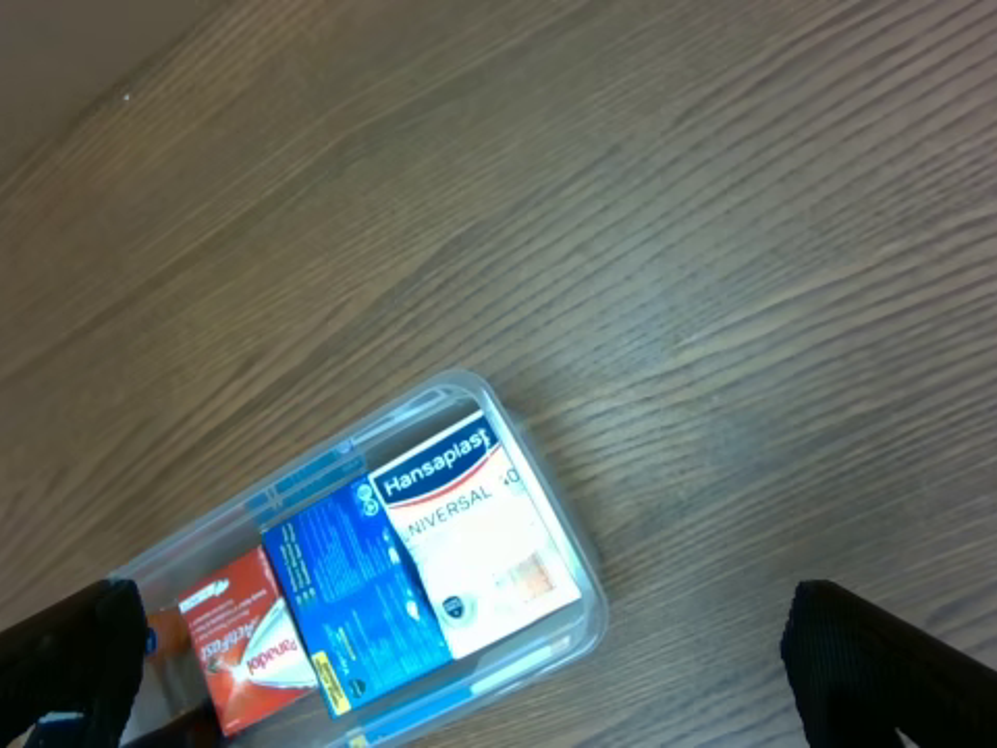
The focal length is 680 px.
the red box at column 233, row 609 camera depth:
39.9 centimetres.
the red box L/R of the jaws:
Left.
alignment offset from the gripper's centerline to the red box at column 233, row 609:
13.3 centimetres to the left, then 22.4 centimetres down.
